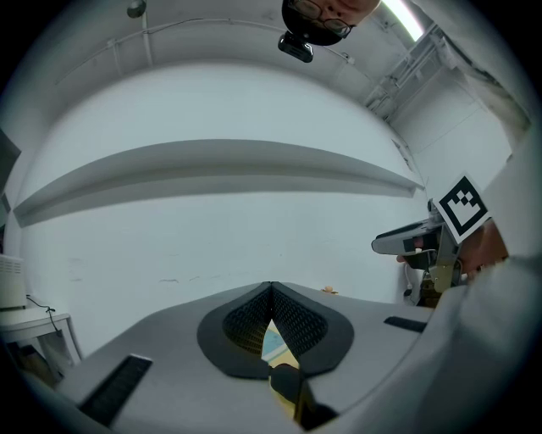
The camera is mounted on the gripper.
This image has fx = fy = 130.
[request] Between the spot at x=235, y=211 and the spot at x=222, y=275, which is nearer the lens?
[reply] The spot at x=222, y=275
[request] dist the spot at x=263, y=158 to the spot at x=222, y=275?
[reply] 0.557 m
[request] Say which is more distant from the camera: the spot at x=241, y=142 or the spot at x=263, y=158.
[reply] The spot at x=263, y=158
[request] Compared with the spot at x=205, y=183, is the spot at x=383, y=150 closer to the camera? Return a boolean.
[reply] False
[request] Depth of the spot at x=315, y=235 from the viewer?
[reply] 0.615 m
